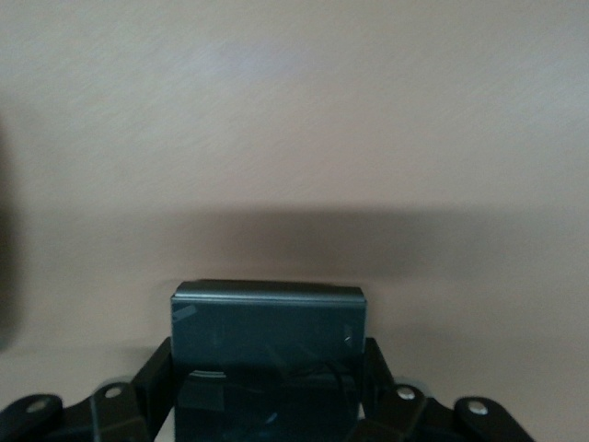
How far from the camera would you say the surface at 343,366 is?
about 0.134 m
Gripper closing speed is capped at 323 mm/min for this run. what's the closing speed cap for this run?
323 mm/min
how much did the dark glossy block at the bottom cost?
Can't tell from the photo.
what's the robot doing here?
It looks like the gripper is facing a plain pale surface, with no clear task visible beyond that.
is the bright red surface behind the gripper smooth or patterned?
The surface isn't bright red, it's a plain pale beige-grey.
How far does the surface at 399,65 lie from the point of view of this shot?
about 0.142 m
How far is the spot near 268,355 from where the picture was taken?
about 0.134 m
